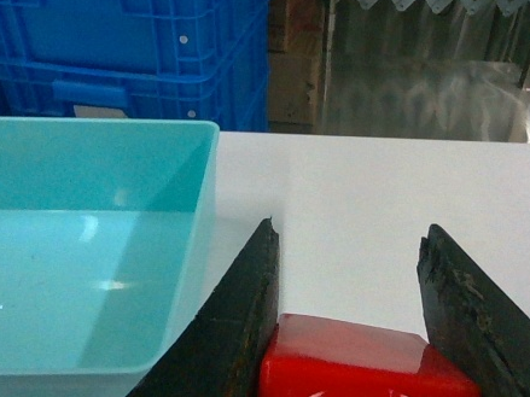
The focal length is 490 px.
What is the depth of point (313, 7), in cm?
120.5
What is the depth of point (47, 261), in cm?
41.6
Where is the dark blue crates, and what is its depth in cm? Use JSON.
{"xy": [117, 9], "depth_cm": 59.2}
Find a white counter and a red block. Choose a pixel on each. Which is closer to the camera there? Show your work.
White counter: pixel (490, 203), depth ≈ 52.1 cm
Red block: pixel (363, 372), depth ≈ 6.9 cm
Depths: 6.9 < 52.1
Closer: red block
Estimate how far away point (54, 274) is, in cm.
40.5
